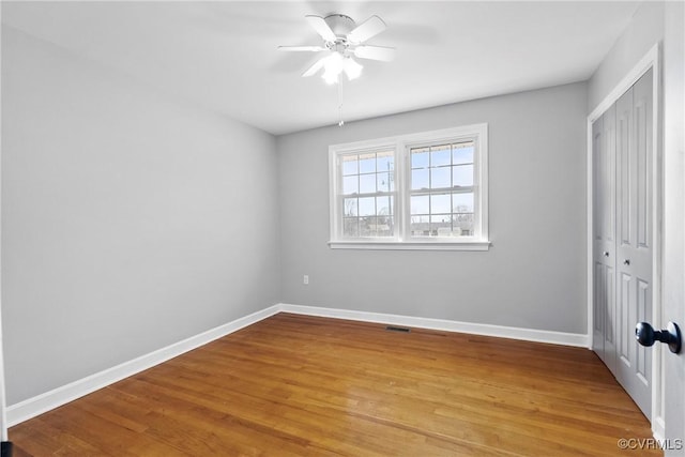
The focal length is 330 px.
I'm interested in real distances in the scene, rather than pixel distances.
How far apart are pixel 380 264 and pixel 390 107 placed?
6.10 ft

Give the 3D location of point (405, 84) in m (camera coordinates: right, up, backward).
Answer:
(0.59, 1.37, -3.09)

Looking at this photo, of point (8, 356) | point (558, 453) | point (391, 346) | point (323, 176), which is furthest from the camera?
point (323, 176)

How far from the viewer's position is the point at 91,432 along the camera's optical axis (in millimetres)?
2031

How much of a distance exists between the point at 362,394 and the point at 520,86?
3147 millimetres

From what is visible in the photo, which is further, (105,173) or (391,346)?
(391,346)

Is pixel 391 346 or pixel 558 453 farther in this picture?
pixel 391 346

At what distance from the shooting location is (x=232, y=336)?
3.69 metres

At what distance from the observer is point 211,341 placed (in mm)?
3531

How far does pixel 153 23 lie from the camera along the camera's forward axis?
84.0 inches

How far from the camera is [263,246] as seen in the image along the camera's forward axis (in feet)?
14.5

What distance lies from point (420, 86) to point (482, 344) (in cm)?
262

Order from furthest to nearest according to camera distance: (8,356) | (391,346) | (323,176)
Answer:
(323,176) > (391,346) > (8,356)

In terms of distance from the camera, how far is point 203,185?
11.6 ft

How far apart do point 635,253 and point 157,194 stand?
378cm

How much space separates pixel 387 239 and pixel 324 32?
2549 mm

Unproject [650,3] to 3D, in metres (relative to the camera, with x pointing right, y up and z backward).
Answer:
(1.83, 1.33, -1.94)

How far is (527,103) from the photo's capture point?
3.30m

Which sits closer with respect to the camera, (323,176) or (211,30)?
(211,30)

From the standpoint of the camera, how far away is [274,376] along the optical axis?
2717mm

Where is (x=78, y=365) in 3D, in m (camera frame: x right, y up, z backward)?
(-1.99, -1.03, -2.46)

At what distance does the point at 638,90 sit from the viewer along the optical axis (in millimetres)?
2088

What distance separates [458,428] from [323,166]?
3299 mm
